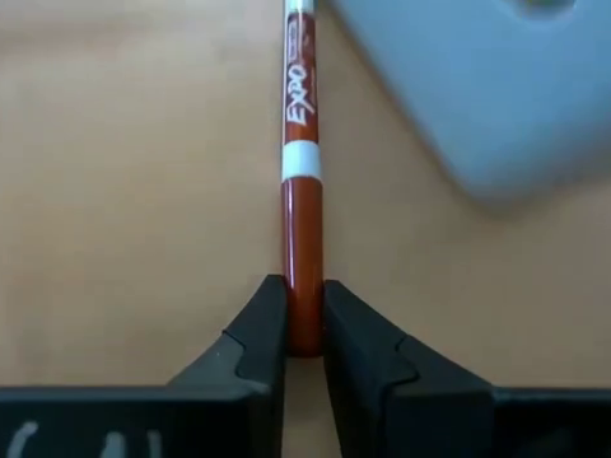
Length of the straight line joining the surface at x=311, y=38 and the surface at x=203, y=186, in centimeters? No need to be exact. 5 cm
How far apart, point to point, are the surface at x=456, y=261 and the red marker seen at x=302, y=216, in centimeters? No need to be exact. 4 cm
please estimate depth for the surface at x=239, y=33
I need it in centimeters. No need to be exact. 11 cm
